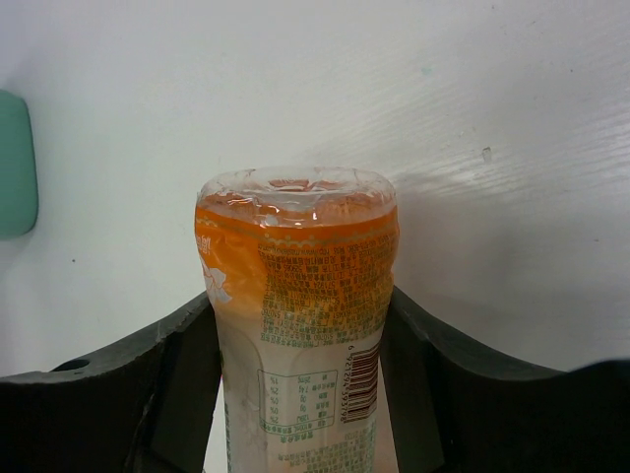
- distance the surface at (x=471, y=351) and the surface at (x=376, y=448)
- 13.5 cm.
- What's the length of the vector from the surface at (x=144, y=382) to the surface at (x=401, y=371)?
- 6.2 cm.
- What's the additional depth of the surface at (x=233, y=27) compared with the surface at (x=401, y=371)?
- 13.7 cm.
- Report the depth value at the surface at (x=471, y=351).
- 8.0 cm.
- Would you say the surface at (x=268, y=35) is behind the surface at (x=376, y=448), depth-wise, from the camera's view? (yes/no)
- Yes.
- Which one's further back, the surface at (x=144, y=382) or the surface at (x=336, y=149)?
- The surface at (x=336, y=149).
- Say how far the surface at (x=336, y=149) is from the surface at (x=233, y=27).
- 11.3 cm.
